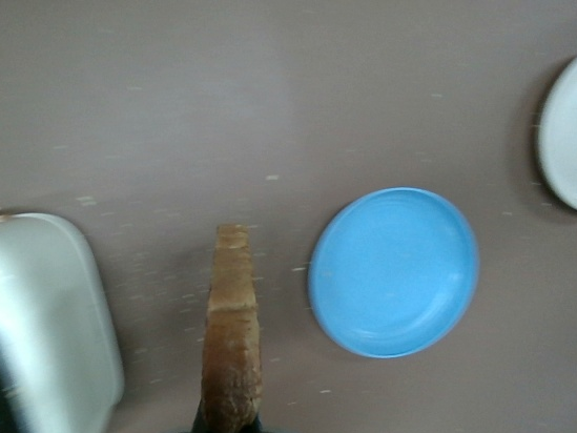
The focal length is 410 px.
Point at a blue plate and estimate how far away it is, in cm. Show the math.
Pixel: (393, 273)
Opposite edges: (393, 188), (393, 356)
Size in pixels = 356 - 188 = 168 px
Physical size ~ 19.8 cm
Distance from the camera = focal length * physical size / size in pixels = 410 * 19.8 / 168 = 48.3 cm
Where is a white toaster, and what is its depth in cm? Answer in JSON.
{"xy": [13, 315], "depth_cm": 27.3}
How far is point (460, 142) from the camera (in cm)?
46.6
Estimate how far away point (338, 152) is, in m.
0.45
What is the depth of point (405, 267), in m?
0.48
